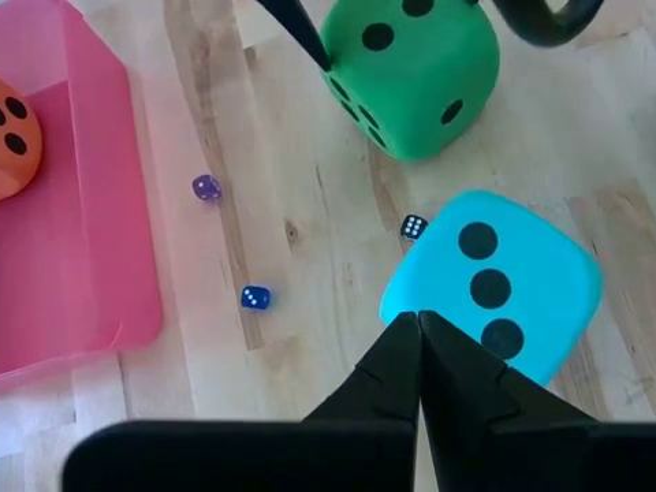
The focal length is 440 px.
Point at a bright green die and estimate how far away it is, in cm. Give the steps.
Pixel: (412, 48)
Opposite edges: (327, 79), (495, 79)
Size in pixels = 495 - 327 = 168 px
True size ~ 9.1 cm
Depth = focal length * true size / size in pixels = 440 * 9.1 / 168 = 23.8 cm
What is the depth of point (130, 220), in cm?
29.5
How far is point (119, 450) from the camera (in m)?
0.035
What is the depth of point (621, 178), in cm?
26.3
